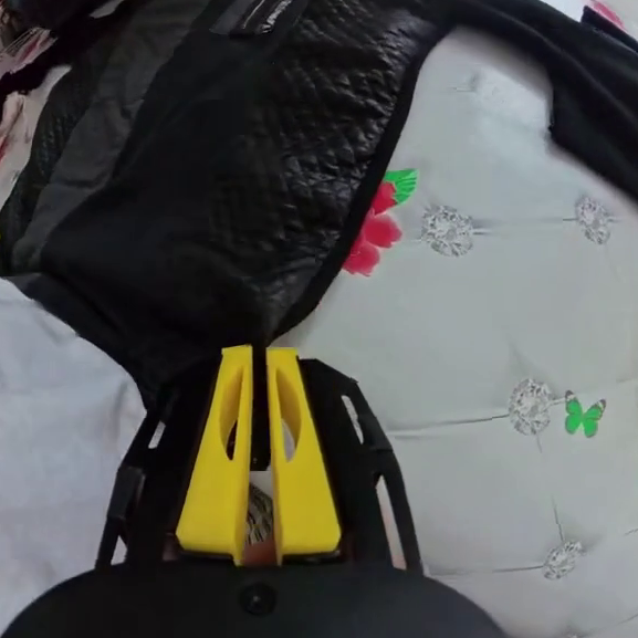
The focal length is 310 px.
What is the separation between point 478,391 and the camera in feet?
0.701

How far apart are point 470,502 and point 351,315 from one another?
17.2 centimetres

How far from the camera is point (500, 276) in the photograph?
0.726ft

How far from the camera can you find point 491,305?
8.67 inches

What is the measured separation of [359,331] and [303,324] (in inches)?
1.76

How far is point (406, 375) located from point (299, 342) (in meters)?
0.086

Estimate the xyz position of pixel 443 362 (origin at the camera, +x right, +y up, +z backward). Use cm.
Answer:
(9.2, -2.9, -22.1)

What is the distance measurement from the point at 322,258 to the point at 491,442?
0.189m

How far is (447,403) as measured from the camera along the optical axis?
21.6 centimetres

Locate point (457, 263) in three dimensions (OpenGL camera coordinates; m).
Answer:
(0.106, 0.043, -0.229)

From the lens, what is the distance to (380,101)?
239mm

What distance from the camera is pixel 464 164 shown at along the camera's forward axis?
23.6 centimetres

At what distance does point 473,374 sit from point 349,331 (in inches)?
3.86

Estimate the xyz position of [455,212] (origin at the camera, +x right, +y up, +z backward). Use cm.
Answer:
(10.9, 8.4, -23.3)

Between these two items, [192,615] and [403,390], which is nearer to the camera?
[192,615]

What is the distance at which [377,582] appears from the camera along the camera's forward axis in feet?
0.143

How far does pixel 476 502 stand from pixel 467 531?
0.083ft

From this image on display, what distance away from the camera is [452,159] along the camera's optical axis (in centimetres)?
23.8

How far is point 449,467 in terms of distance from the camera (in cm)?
20.9

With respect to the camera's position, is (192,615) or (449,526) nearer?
(192,615)
